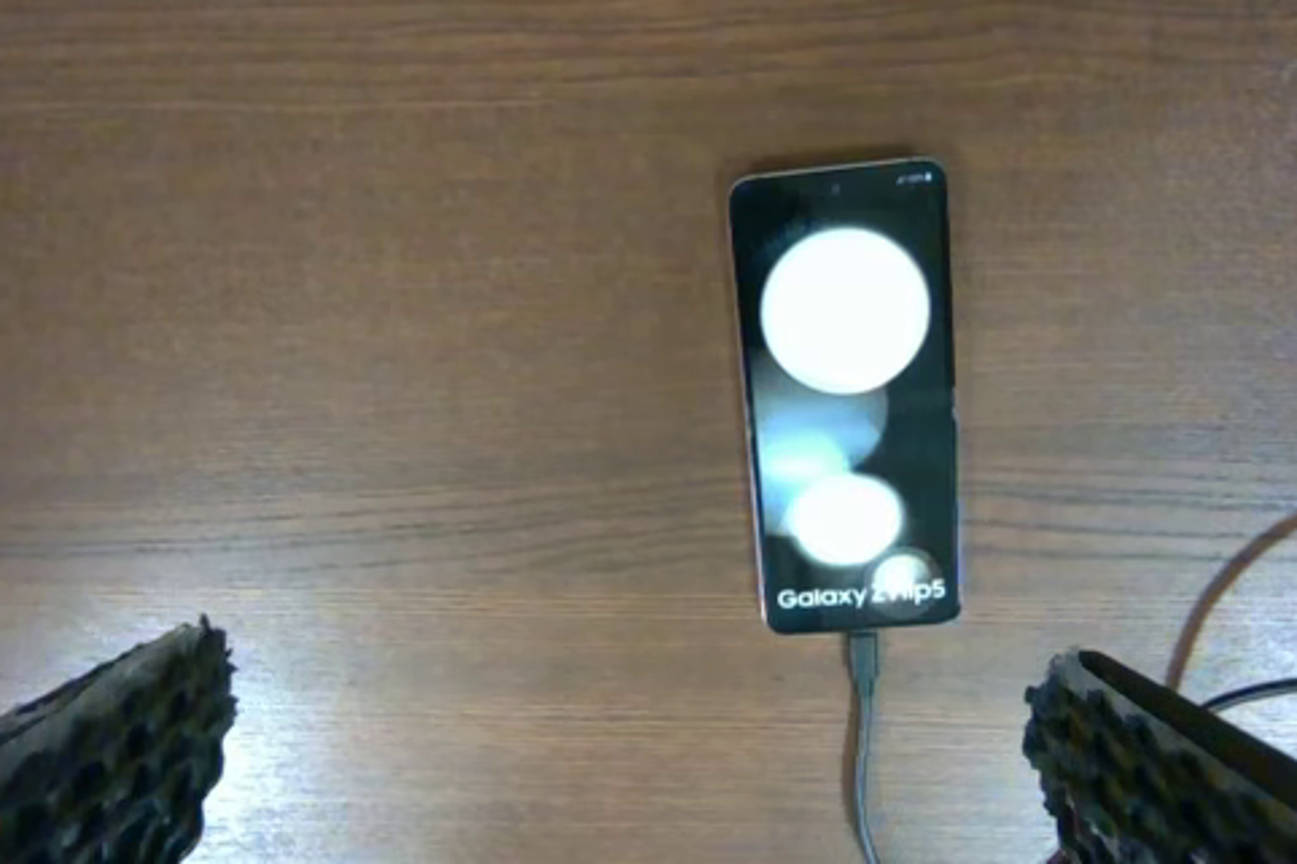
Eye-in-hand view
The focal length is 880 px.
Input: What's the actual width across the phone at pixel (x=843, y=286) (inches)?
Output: 2.8 inches
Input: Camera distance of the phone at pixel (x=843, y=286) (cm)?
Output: 29.3 centimetres
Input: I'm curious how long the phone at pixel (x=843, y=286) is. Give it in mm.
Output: 163 millimetres
